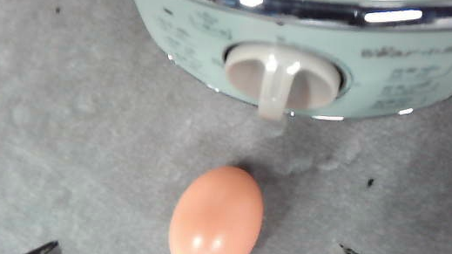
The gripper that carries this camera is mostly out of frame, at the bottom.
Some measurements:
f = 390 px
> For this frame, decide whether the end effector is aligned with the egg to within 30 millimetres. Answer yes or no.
yes
